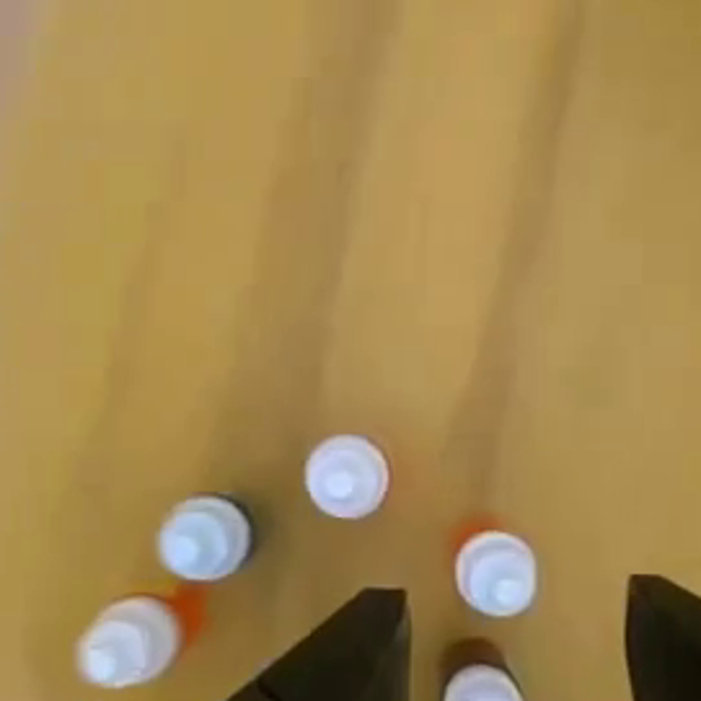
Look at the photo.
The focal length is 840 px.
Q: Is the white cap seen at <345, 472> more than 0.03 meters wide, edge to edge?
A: No.
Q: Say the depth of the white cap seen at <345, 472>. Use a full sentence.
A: From the lens, the white cap seen at <345, 472> is about 6.6 inches away.
